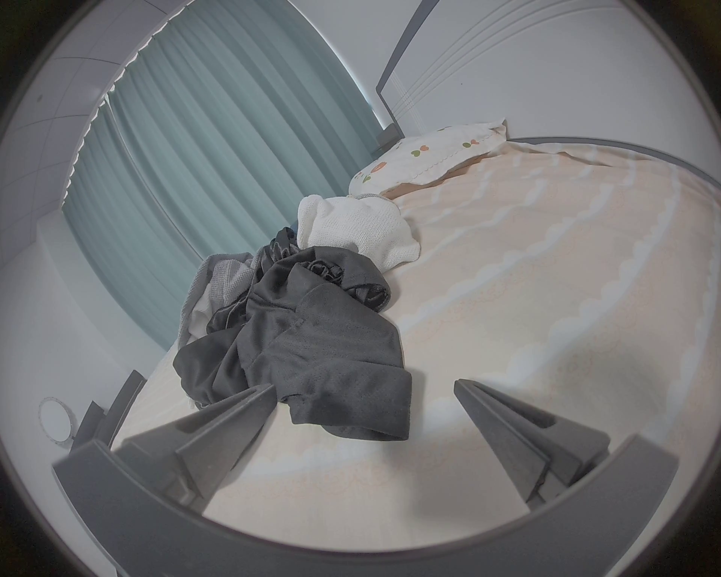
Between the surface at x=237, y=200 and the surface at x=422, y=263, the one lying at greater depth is the surface at x=237, y=200.
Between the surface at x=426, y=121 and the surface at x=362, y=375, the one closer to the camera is the surface at x=362, y=375.
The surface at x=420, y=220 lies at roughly 29 cm from the camera.
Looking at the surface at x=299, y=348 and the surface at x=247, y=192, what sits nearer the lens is the surface at x=299, y=348.
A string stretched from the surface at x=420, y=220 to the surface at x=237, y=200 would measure 144 cm.
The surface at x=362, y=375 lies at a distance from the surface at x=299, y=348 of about 6 cm.
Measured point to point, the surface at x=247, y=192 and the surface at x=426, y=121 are 122 cm apart.
